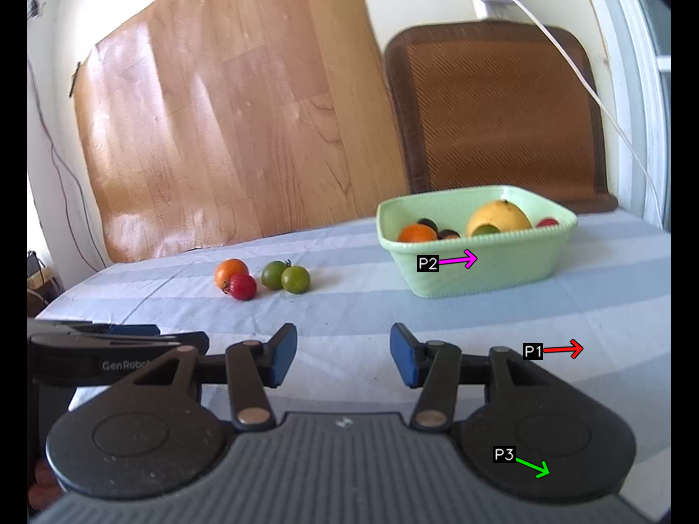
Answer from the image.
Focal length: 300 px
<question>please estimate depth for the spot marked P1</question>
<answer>Close to 5.4 inches.</answer>
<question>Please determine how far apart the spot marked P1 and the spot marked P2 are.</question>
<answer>The distance is about 4.0 inches.</answer>
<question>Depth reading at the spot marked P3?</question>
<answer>Its depth is about 1.3 inches.</answer>
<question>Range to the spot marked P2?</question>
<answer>7.9 inches, roughly.</answer>
